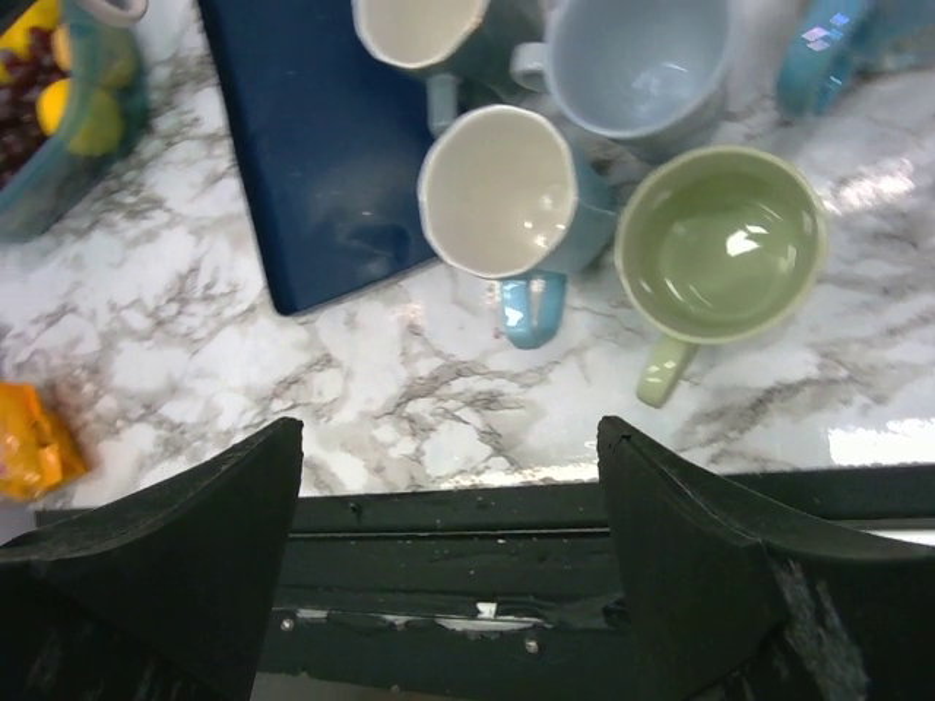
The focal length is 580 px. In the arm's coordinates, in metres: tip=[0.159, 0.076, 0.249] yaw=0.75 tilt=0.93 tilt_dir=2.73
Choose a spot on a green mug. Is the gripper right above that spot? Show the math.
Green mug: pixel (722, 234)
Spot straight below the gripper: (638, 367)
Offset right in the picture ≈ 0.049 m
Offset up in the picture ≈ 0.079 m
Picture right, in the arm's axes = (cos(yaw), sin(yaw)) = (cos(0.75), sin(0.75)) = (0.732, 0.682)
Picture up, in the arm's axes = (-sin(yaw), cos(yaw)) = (-0.682, 0.732)
Move = offset right × picture right + offset up × picture up = 0.049 × (0.732, 0.682) + 0.079 × (-0.682, 0.732) = (-0.018, 0.091) m
New position = tip + move = (0.159, 0.076) + (-0.018, 0.091) = (0.141, 0.167) m
Length of the move = √((-0.018)² + 0.091²) = 0.093 m
Lined up (within 0.02 m)? 0.093 ≥ 0.02, so no
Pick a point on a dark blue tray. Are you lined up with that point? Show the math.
Dark blue tray: pixel (329, 132)
Spot straight below the gripper: (638, 367)
Offset right in the picture ≈ -0.240 m
Offset up in the picture ≈ 0.184 m
Picture right, in the arm's axes = (cos(yaw), sin(yaw)) = (cos(0.75), sin(0.75)) = (0.732, 0.682)
Picture up, in the arm's axes = (-sin(yaw), cos(yaw)) = (-0.682, 0.732)
Move = offset right × picture right + offset up × picture up = -0.240 × (0.732, 0.682) + 0.184 × (-0.682, 0.732) = (-0.301, -0.029) m
New position = tip + move = (0.159, 0.076) + (-0.301, -0.029) = (-0.142, 0.047) m
Length of the move = √((-0.301)² + (-0.029)²) = 0.302 m
Lined up (within 0.02 m)? 0.302 ≥ 0.02, so no
